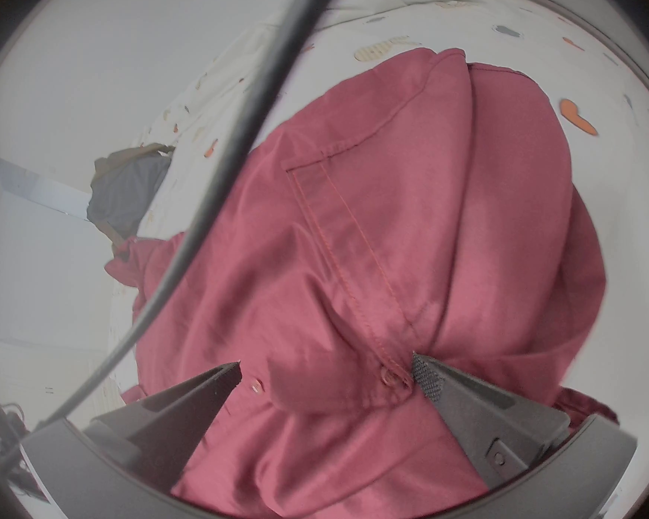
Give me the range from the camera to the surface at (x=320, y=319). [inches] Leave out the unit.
4.0
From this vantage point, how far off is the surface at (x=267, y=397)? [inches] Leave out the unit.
4.1
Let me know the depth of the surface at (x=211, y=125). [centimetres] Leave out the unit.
34.8
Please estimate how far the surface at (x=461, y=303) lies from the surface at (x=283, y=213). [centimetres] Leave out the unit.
11.9
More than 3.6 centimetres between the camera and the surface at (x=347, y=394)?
yes
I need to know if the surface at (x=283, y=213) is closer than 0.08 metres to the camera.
no
